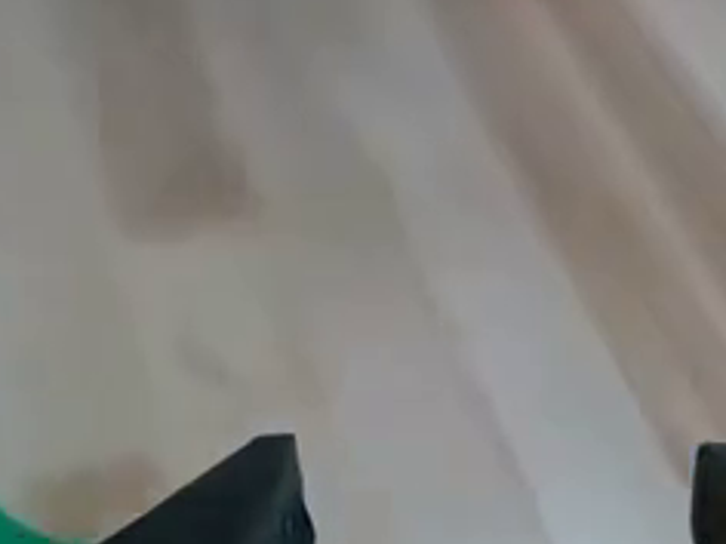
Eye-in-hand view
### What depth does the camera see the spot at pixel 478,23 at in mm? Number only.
392

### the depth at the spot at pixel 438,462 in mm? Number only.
286

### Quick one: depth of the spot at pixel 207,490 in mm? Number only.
91

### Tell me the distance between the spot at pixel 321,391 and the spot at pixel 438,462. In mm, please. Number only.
41

